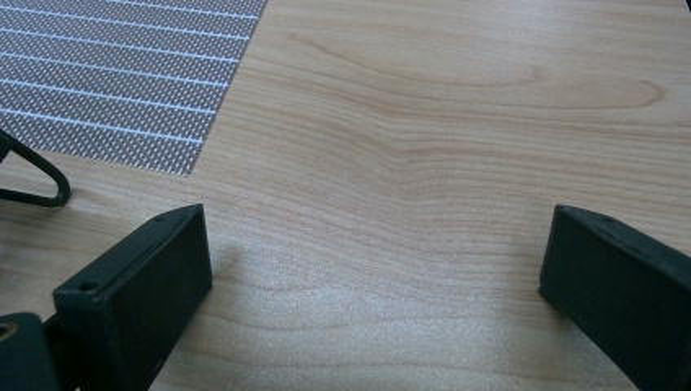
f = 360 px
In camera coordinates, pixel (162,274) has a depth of 6.6 cm.
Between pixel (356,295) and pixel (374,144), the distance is 5.0 cm.
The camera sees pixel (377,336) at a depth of 9.2 cm.
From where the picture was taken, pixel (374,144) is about 11.8 cm away.
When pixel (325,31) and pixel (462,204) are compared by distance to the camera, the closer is pixel (462,204).
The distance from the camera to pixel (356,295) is 9.6 cm.
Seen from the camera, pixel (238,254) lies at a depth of 10.1 cm.
